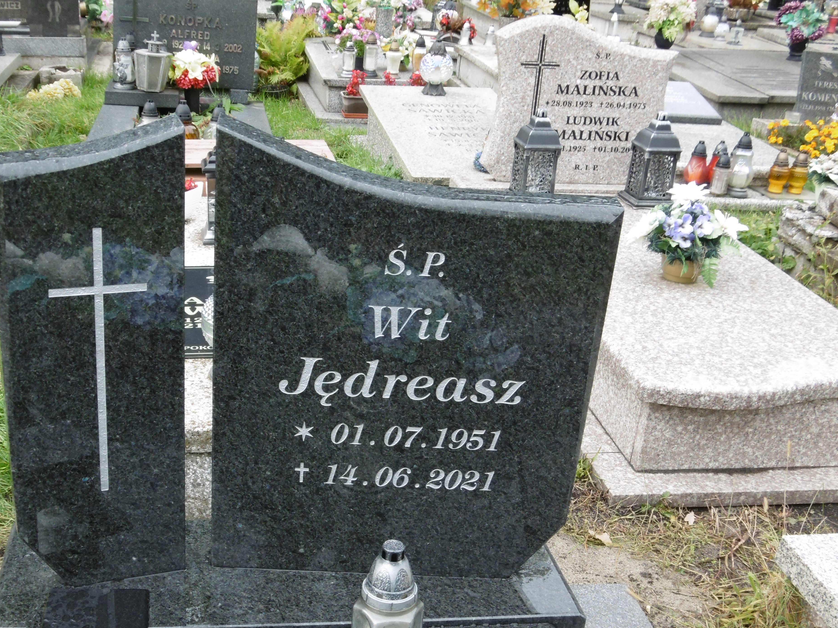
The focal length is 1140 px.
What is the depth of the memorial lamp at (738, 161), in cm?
505.3
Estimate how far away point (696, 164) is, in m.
5.170
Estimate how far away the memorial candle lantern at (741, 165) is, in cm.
505.3
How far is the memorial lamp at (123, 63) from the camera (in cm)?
582.7
